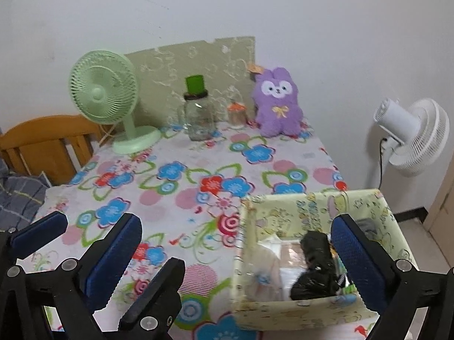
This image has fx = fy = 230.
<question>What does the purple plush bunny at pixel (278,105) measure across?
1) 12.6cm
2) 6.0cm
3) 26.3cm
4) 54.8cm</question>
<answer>1)</answer>
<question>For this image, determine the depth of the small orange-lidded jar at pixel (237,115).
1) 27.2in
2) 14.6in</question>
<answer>1)</answer>
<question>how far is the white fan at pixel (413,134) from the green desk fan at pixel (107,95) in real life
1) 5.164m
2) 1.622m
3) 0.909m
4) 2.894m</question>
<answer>3)</answer>
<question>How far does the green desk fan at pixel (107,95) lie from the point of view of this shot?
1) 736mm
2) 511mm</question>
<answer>2)</answer>
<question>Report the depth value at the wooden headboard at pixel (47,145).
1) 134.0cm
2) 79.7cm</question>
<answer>2)</answer>
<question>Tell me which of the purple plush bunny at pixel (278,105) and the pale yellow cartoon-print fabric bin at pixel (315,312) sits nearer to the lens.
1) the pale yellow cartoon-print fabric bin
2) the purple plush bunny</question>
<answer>1)</answer>
